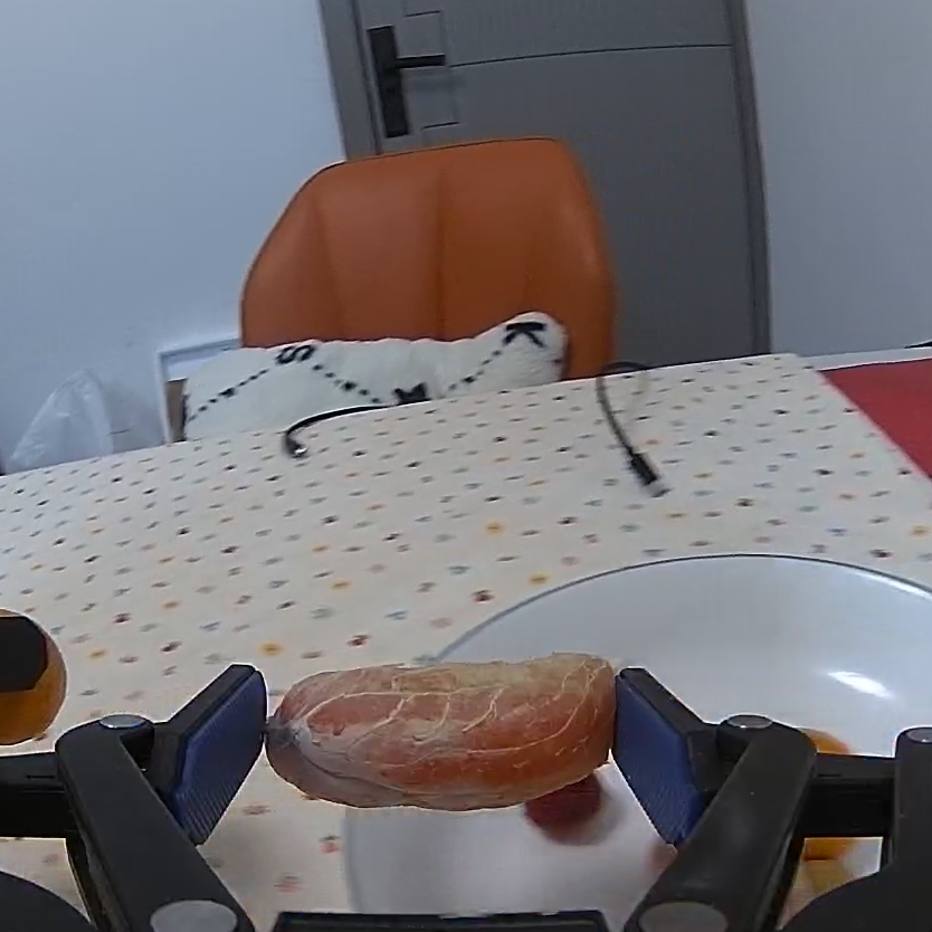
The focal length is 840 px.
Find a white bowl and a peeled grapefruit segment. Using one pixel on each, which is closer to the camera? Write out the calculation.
White bowl: at (921, 640), depth ≈ 23.3 cm
Peeled grapefruit segment: at (443, 741), depth ≈ 12.7 cm
Depths: 12.7 < 23.3
Closer: peeled grapefruit segment
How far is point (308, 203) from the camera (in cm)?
102.0
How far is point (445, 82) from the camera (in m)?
1.56
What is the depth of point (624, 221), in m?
1.69
